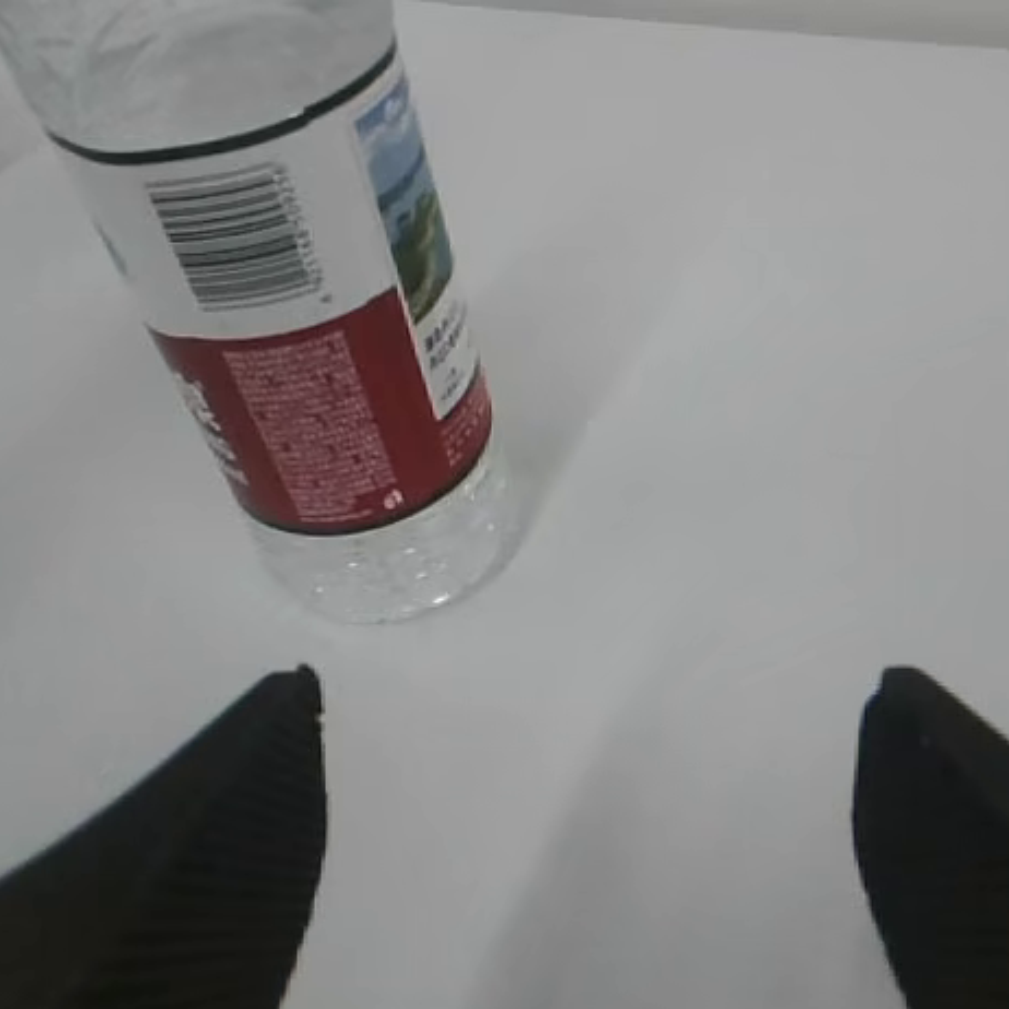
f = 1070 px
The bottle at (234, 136) lies at a distance from the red-and-white label at (289, 267) of about 2.3 centimeters.
The red-and-white label at (289, 267) is approximately 5.6 centimeters in width.
